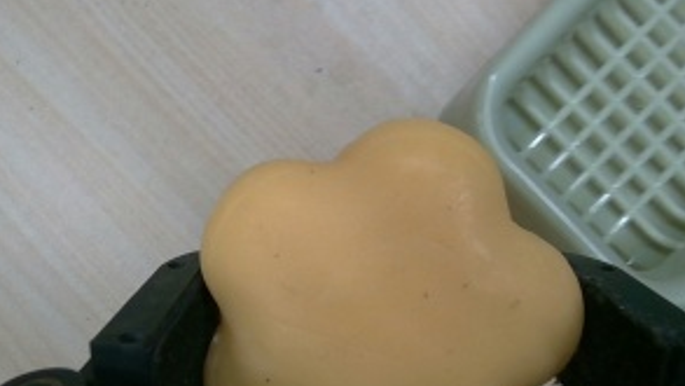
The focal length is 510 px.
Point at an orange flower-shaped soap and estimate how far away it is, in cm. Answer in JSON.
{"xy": [403, 305], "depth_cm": 7.4}
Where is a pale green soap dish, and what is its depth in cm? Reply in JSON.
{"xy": [646, 111], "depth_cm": 15.3}
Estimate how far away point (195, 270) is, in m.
0.09
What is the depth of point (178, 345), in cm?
7.4
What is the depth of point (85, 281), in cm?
15.7
